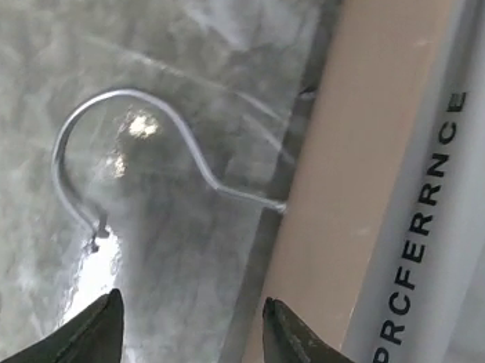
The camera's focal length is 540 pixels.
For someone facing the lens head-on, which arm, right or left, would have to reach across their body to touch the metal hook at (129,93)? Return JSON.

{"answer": "left"}

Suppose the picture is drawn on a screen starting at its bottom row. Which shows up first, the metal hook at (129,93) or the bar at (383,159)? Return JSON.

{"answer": "the bar"}

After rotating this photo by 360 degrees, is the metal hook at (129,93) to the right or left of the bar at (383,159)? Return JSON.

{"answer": "left"}

